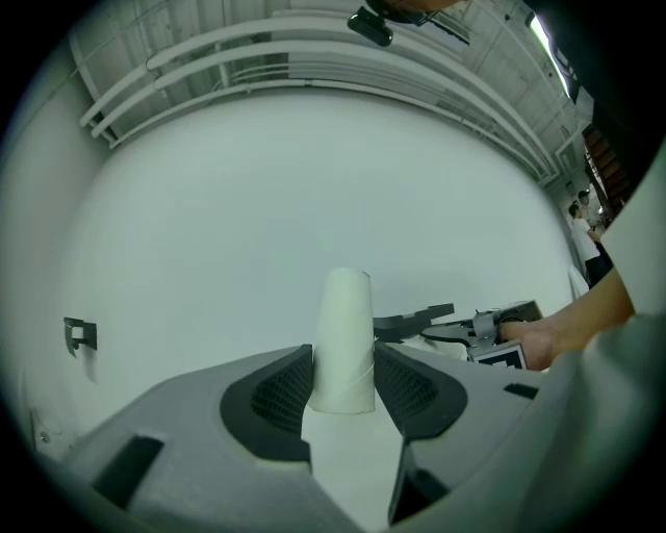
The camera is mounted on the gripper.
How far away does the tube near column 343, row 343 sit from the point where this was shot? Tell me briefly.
Roughly 10 cm from the viewpoint.

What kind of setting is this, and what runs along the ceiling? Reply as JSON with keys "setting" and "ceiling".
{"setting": "an indoor room with plain, pale walls", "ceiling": "long pale pipes"}

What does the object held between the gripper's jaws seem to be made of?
It seems to be made of paper or thin card, rolled into a cylinder.

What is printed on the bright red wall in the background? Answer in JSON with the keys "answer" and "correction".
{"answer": null, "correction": "The wall isn't bright red; it is plain and pale, with no printing to be seen on it."}

